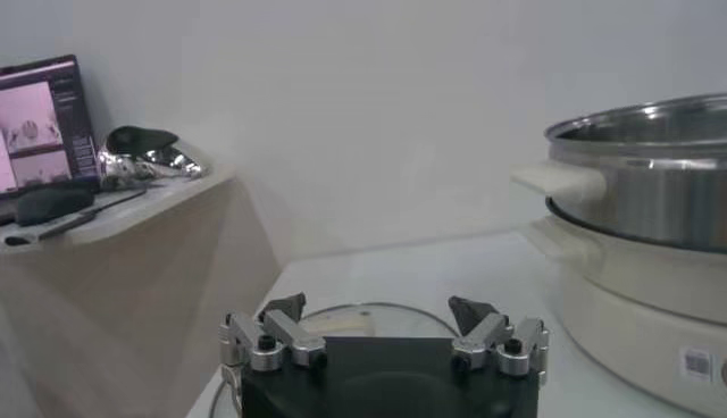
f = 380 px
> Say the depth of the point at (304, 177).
0.742 m
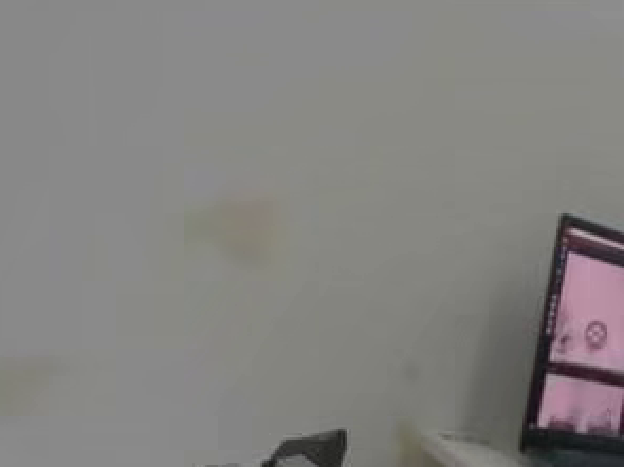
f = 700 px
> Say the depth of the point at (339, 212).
0.694 m
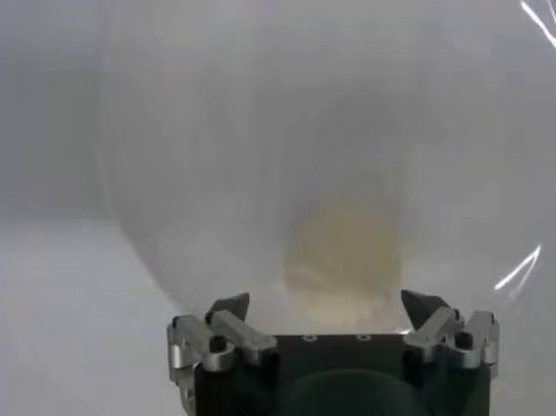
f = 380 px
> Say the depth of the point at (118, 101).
0.232 m
